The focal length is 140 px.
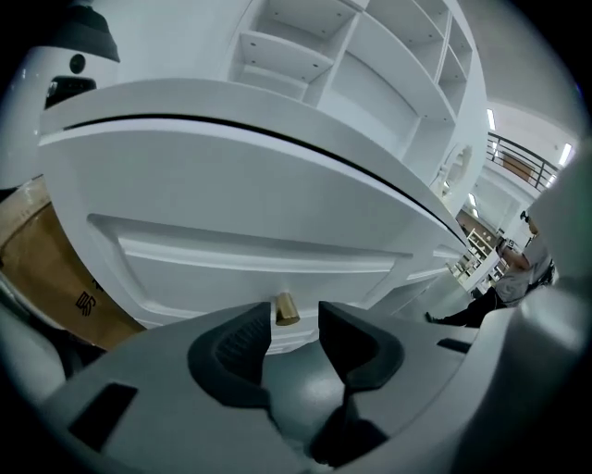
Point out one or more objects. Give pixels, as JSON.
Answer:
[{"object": "drawer", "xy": [259, 255]}]

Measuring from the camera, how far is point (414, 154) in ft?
2.112

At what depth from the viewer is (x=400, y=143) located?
644 millimetres
